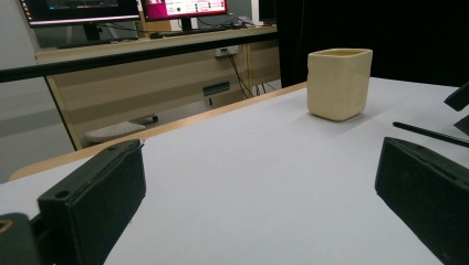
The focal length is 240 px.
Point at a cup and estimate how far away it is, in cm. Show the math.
Location: (339, 66)
Edge pixels: (308, 85), (367, 85)
Size in pixels = 367 - 308 = 59 px
Real size: about 9.6 cm
Distance = focal length * real size / size in pixels = 240 * 9.6 / 59 = 39.1 cm
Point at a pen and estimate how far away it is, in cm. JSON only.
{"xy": [434, 135], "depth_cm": 33.3}
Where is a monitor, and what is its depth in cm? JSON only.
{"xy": [162, 12], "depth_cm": 163.2}
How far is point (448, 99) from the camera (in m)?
0.347
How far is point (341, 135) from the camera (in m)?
0.363
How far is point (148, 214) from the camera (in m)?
0.243
